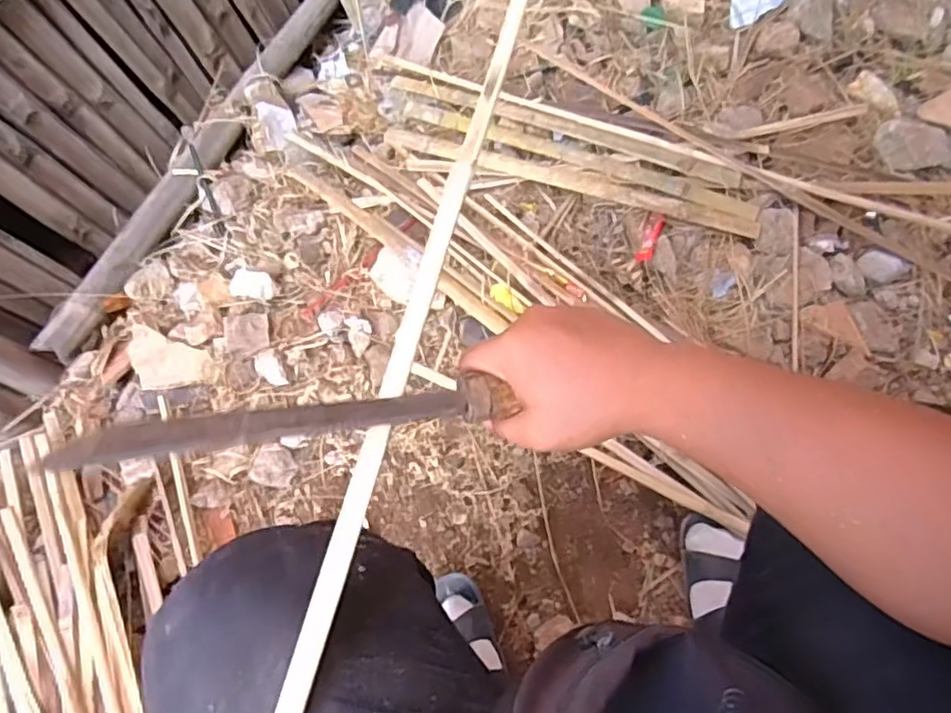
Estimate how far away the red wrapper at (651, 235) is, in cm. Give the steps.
Opposite edges: (659, 214), (640, 264)
Real size ~ 7.5 cm
Apparent size = sqrt((659 - 640)**2 + (264 - 214)**2) = 53 px
Focal length ~ 630 px
Depth = focal length * real size / apparent size = 630 * 7.5 / 53 = 89.2 cm
